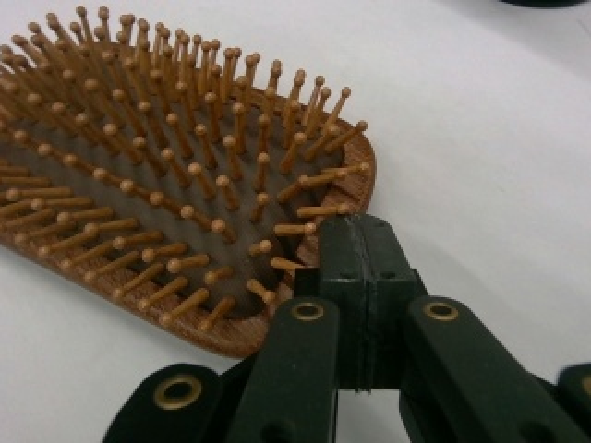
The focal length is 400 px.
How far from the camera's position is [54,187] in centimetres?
11.0

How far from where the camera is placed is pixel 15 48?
0.178m

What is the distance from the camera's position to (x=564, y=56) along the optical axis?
6.39 inches

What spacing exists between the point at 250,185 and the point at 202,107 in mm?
30

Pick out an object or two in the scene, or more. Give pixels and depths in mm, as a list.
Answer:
- brush (157,185): 106 mm

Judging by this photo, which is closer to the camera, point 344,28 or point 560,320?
point 560,320

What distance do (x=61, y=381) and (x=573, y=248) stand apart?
0.156 m

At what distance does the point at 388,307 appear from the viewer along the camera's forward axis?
0.073m

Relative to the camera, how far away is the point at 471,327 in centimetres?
6.2

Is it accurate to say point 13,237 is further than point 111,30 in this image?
No

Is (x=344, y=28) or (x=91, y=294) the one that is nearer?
(x=91, y=294)

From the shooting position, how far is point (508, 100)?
152mm

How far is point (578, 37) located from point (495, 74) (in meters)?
0.047

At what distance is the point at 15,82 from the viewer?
11.9cm

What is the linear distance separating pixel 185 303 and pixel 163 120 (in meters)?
0.057

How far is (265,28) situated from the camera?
0.582 ft

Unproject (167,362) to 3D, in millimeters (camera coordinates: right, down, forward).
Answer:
(-33, 36, 105)

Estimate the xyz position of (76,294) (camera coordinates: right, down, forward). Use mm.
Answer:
(-65, 22, 123)
